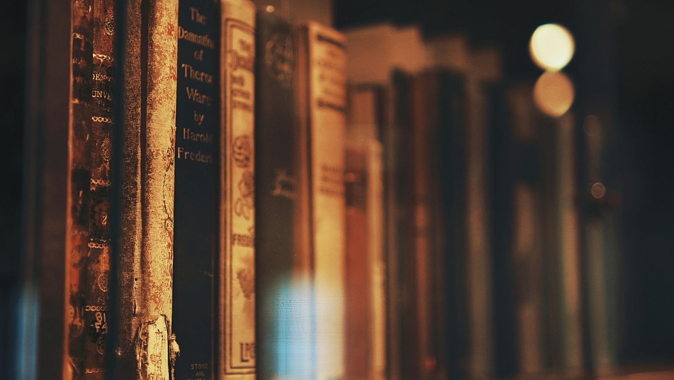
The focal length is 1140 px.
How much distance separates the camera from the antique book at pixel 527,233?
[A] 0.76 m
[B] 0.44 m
[A] 0.76 m

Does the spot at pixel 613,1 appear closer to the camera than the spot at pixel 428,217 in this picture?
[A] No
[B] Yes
[A] No

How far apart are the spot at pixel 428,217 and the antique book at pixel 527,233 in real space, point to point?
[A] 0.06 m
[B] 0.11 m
[B] 0.11 m

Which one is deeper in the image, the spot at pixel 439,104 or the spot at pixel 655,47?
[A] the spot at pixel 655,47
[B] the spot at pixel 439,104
[A] the spot at pixel 655,47

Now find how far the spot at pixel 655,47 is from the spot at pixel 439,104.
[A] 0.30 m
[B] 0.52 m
[A] 0.30 m

